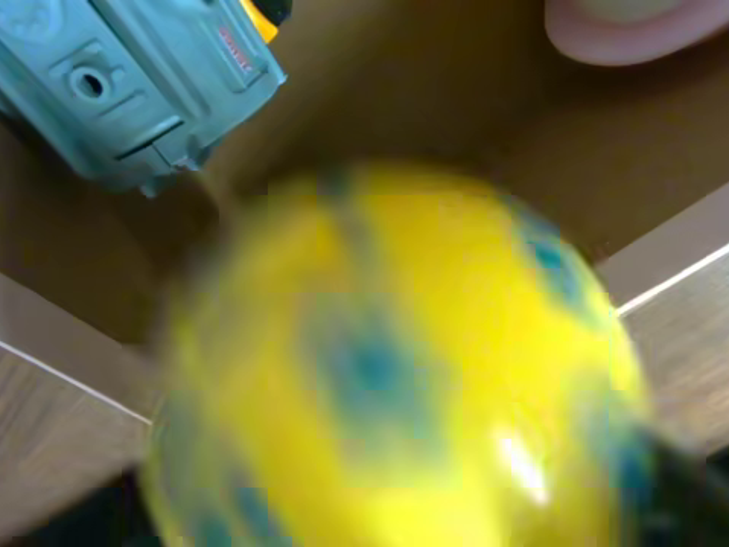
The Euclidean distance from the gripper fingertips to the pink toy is 109 millimeters.
